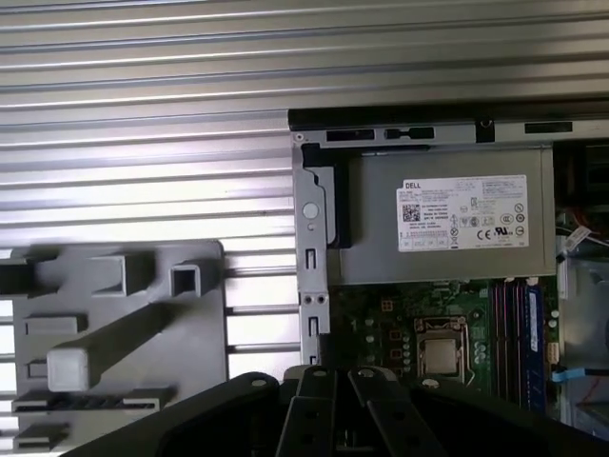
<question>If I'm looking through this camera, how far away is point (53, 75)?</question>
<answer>38.3 centimetres</answer>
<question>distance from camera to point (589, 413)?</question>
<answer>38.0 centimetres</answer>
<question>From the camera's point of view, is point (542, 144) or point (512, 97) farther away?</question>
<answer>Point (512, 97)</answer>
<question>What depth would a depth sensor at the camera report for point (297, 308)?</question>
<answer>38.3 centimetres</answer>
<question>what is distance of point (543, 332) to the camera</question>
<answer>34.0 centimetres</answer>
